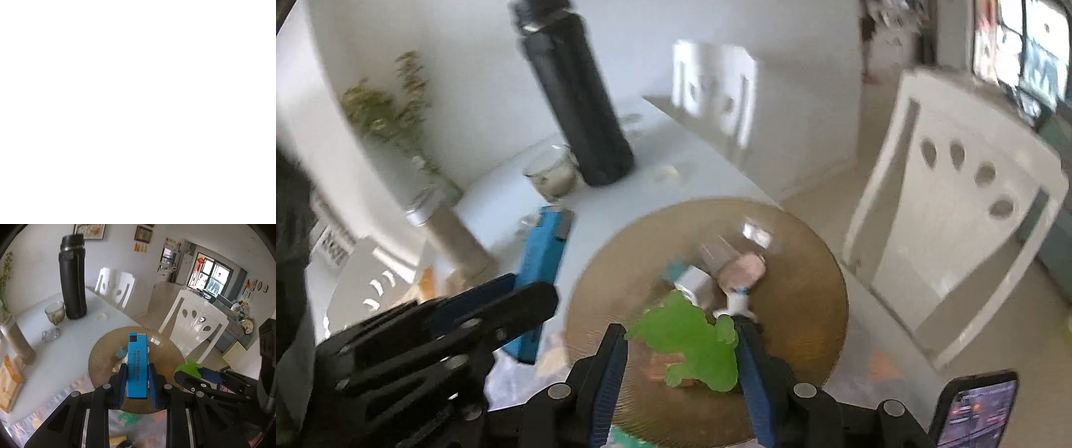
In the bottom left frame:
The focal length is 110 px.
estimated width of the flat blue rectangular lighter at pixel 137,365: 21 mm
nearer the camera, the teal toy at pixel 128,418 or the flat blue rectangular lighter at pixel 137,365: The flat blue rectangular lighter
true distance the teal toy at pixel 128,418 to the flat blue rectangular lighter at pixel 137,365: 196 mm
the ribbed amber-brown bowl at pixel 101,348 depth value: 289 mm
